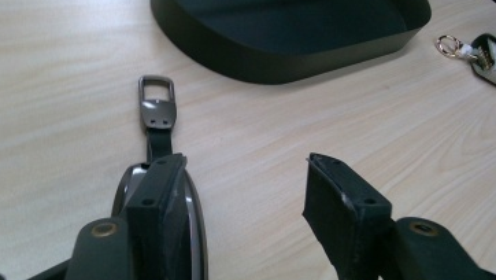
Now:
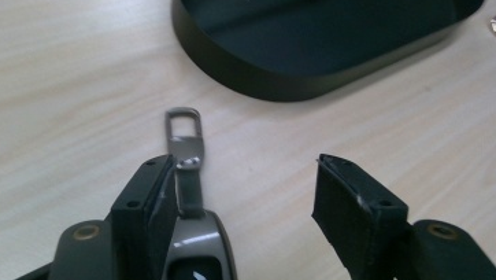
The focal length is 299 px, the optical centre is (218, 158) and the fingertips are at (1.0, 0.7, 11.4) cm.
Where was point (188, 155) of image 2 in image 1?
[160, 117]
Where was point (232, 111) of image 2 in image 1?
[205, 86]
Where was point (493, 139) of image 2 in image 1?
[444, 134]
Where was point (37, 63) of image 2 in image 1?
[8, 23]
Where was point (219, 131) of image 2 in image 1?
[192, 101]
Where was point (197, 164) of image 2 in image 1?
[169, 125]
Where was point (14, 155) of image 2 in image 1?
out of view
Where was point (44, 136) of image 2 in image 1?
[8, 88]
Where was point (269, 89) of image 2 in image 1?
[241, 67]
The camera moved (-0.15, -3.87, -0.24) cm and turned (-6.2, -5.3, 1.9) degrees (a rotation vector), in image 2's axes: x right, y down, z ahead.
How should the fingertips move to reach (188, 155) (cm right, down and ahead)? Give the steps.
In image 1: (160, 117)
Lens distortion: small
Corrected for the turn = (160, 117) rotated by (6.2, 5.3, -1.9) degrees = (186, 86)
Disparity in y = 86 − 155 = -69 px
Pixels from centre = 86 − 158 = -72 px
Depth = (focal length × move down − pixels from centre × move ahead) / disparity = (299 × (-3.87) − (-72) × (-0.24)) / (-69) = (-1157.13 − 17.28) / (-69) = -1174.41 / (-69) = 17.0 cm
Right of the camera = (x − centre x) × depth / focal length = (188 − 218) × 17.0 / 299 = -1.7 cm
Down from the camera = (y − centre y) × depth / focal length = (155 − 158) × 17.0 / 299 = -0.2 cm
From the fingertips = (right, down, depth) − fingertips = (-1.7, -0.2, 17.0) − (1.0, 0.7, 11.4) = (-2.7, -0.9, 5.6) cm
Is that point where the fingertips would close? no
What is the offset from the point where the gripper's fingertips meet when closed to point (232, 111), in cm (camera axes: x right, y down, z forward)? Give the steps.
In image 1: (205, 86)
Lens distortion: small
Corrected for the turn = (205, 86) rotated by (6.2, 5.3, -1.9) degrees = (230, 51)
Disparity in y = 51 − 111 = -60 px
Pixels from centre = 51 − 158 = -107 px
Depth = (focal length × move down − pixels from centre × move ahead) / disparity = (299 × (-3.87) − (-107) × (-0.24)) / (-60) = (-1157.13 − 25.68) / (-60) = -1182.81 / (-60) = 19.7 cm
Right of the camera = (x − centre x) × depth / focal length = (232 − 218) × 19.7 / 299 = 0.9 cm
Down from the camera = (y − centre y) × depth / focal length = (111 − 158) × 19.7 / 299 = -3.1 cm
From the fingertips = (right, down, depth) − fingertips = (0.9, -3.1, 19.7) − (1.0, 0.7, 11.4) = (-0.1, -3.8, 8.3) cm
Is that point where the fingertips would close? no
